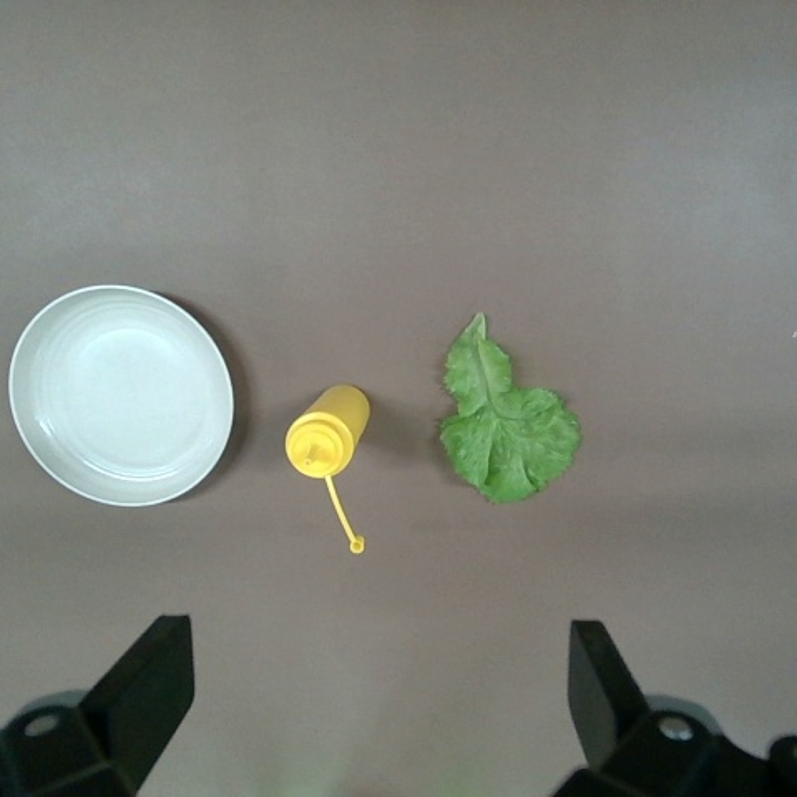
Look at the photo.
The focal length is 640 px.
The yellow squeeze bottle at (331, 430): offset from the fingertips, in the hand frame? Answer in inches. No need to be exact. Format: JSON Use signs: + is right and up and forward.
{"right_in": -2, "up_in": 0, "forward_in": 11}
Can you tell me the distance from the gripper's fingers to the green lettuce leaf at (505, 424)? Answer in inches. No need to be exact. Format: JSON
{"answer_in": 16}
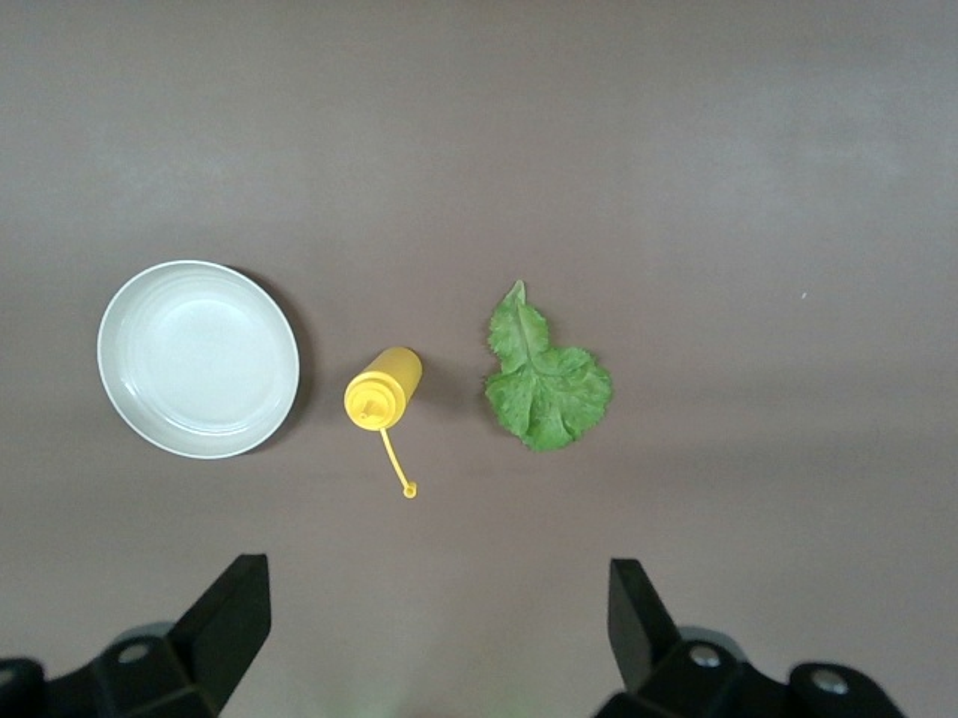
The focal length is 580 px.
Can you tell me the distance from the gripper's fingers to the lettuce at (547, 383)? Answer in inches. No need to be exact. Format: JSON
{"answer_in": 16}
